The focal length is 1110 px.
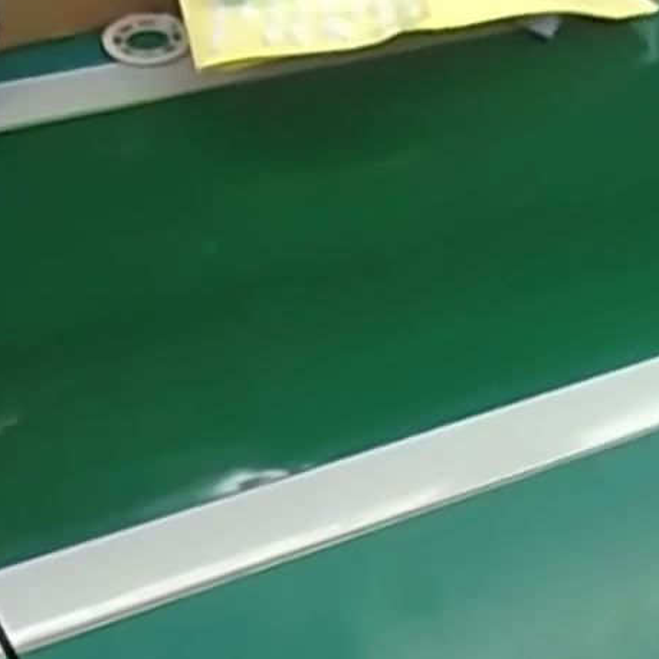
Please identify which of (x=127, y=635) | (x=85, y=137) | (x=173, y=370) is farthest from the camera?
(x=173, y=370)

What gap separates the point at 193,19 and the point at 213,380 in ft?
0.983

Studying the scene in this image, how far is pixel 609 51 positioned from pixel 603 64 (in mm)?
13

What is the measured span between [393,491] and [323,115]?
1.123ft

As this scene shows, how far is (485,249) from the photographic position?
91.2 centimetres

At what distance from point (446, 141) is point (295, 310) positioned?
179 mm

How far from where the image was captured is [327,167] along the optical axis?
2.797 ft

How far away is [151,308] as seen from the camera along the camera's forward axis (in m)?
0.854

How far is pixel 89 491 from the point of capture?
86.6 centimetres

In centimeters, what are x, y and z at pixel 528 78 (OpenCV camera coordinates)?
(15.3, -19.3, 84.1)

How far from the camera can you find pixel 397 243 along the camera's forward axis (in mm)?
893

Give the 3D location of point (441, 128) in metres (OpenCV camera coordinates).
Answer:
(0.087, -0.156, 0.856)

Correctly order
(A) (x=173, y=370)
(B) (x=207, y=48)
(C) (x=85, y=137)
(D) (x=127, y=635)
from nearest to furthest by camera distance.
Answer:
(D) (x=127, y=635) < (B) (x=207, y=48) < (C) (x=85, y=137) < (A) (x=173, y=370)

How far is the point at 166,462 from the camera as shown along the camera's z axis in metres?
0.886

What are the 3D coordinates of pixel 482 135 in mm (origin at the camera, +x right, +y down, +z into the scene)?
(121, -153, 864)

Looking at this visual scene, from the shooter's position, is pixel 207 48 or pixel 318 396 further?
pixel 318 396

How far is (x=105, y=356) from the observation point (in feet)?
2.802

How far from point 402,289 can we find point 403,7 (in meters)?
0.276

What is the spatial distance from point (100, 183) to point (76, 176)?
0.017 metres

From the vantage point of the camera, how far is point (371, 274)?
2.938 ft

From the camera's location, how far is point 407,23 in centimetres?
67.8

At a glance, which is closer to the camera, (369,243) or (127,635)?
(127,635)

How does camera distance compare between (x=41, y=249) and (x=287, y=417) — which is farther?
(x=287, y=417)
